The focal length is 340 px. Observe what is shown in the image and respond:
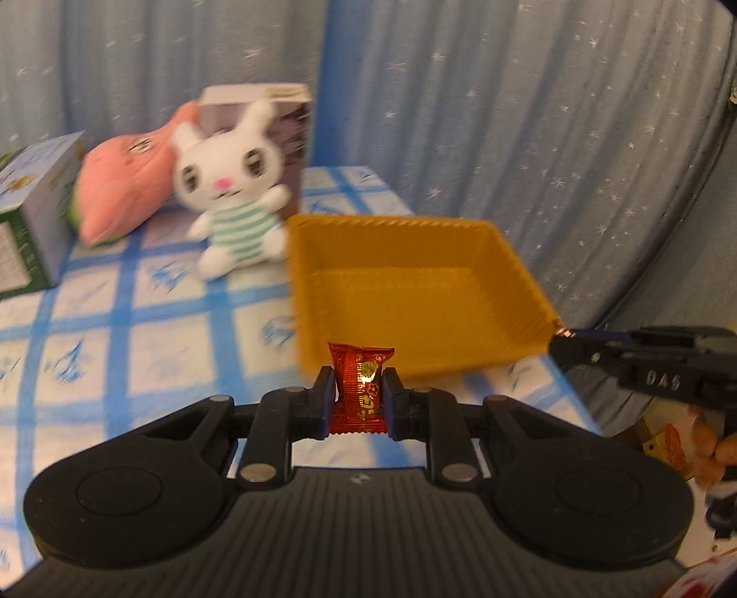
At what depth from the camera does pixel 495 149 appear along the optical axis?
24.90 inches

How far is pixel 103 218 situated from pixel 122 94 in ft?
1.13

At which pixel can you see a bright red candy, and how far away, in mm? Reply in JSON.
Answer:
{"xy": [360, 387], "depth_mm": 140}

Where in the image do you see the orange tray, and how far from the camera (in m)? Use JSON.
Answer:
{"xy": [415, 295], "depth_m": 0.417}

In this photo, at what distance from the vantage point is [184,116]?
1.119 ft

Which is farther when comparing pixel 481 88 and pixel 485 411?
pixel 481 88

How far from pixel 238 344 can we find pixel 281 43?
1.532 ft

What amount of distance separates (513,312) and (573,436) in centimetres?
34.7

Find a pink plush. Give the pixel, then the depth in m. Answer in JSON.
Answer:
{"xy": [125, 184], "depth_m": 0.345}

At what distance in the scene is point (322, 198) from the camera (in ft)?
1.81

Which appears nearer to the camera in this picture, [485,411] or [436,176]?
[485,411]

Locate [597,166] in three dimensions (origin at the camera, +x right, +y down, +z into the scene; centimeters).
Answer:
(65.3, -34.6, 73.7)

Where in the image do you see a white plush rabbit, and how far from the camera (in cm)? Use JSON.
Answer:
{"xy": [231, 193], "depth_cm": 33.7}

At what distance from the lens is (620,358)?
15.3 cm

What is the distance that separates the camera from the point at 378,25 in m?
0.49

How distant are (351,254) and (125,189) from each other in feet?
1.00

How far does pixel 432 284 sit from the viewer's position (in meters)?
0.43

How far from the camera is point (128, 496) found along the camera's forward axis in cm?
4.5

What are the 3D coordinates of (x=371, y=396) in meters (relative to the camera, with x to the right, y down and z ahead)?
(0.005, 0.043, 0.138)

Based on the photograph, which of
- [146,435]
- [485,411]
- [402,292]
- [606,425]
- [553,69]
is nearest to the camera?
[146,435]

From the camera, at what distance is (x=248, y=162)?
0.33 m
